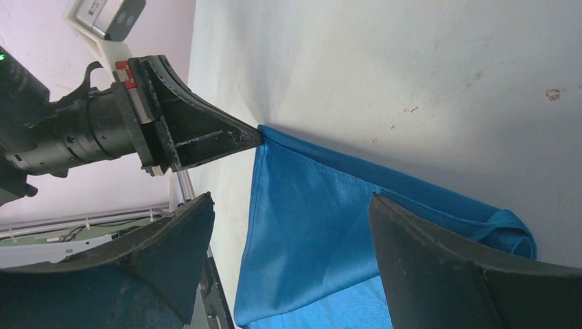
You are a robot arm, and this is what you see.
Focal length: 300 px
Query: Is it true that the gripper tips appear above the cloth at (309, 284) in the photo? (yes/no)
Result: yes
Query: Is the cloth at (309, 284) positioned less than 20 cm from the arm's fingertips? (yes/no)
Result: yes
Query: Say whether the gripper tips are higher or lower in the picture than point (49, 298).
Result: higher
